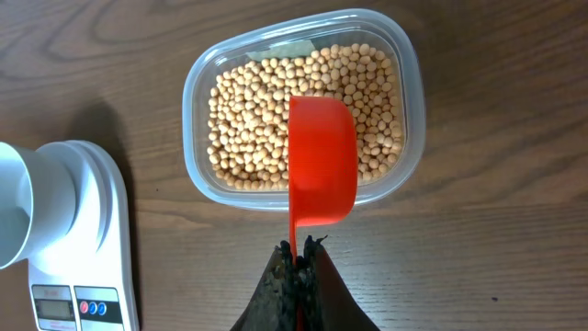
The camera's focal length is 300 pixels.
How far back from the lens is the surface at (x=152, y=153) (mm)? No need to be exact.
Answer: 321
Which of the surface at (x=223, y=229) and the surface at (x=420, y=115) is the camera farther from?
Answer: surface at (x=223, y=229)
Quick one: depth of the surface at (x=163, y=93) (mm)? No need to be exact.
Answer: 319
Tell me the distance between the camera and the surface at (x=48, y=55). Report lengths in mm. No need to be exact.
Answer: 392
